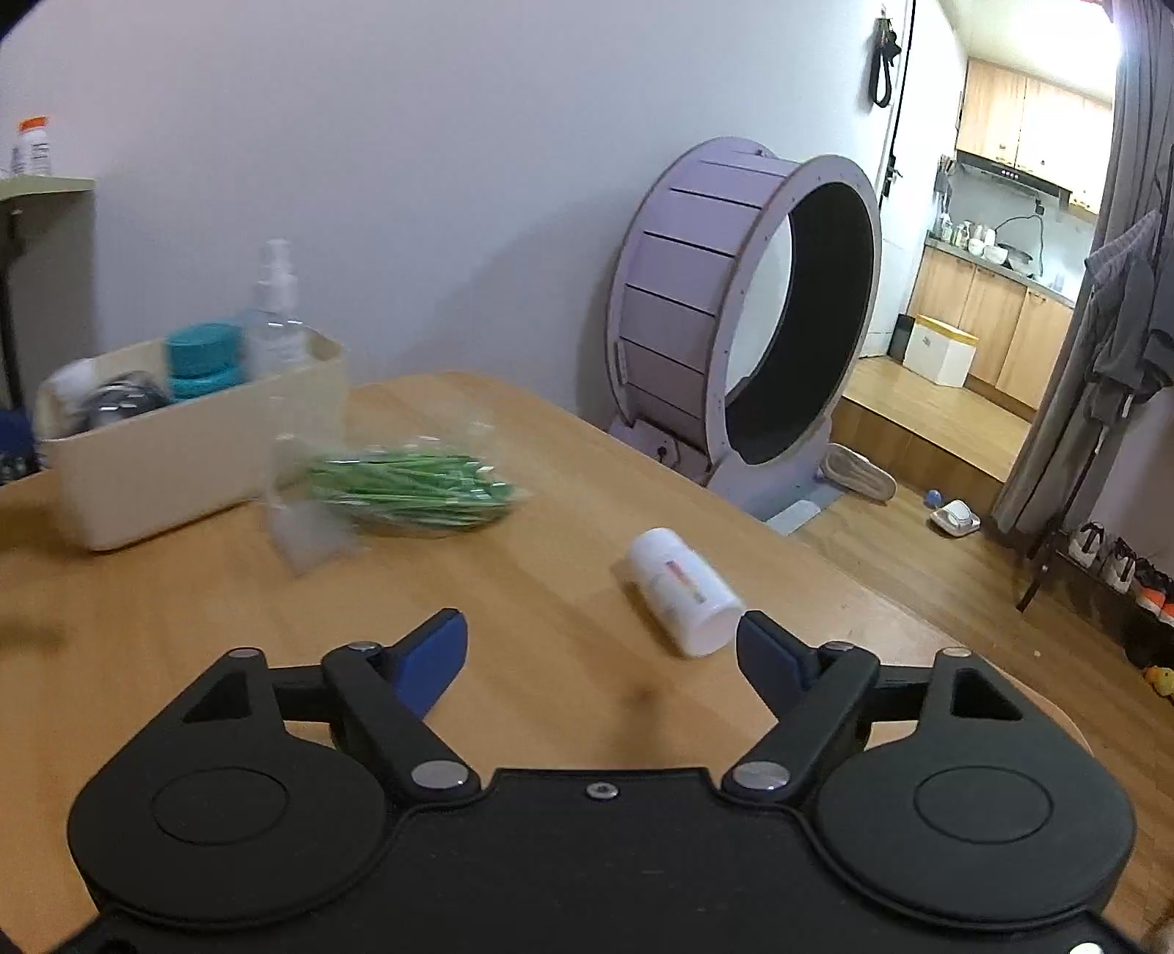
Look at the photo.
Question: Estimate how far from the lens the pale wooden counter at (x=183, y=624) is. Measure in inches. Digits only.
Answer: 7.3

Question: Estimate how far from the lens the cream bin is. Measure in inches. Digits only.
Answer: 8.8

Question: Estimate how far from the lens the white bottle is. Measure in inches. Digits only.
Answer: 9.0

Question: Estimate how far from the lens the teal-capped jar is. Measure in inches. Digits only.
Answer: 8.9

